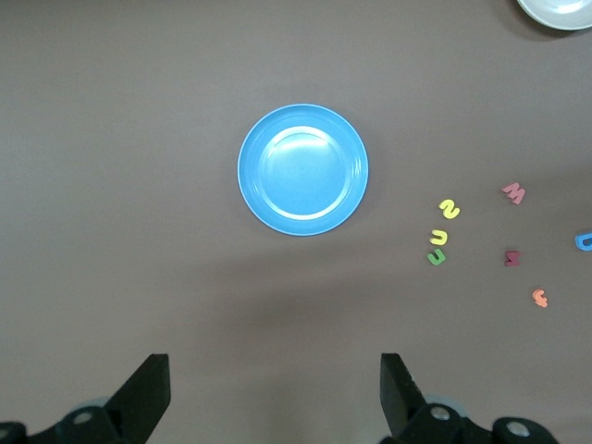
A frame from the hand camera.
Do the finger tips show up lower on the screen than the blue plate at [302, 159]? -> Yes.
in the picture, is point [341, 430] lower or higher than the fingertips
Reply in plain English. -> In the picture, point [341, 430] appears lower than the fingertips.
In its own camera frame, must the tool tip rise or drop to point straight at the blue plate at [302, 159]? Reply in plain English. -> Move up in the image.
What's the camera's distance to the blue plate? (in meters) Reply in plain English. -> Close to 0.556 m.
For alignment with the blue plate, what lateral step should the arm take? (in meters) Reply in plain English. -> Estimate: 0.016 m to the right.
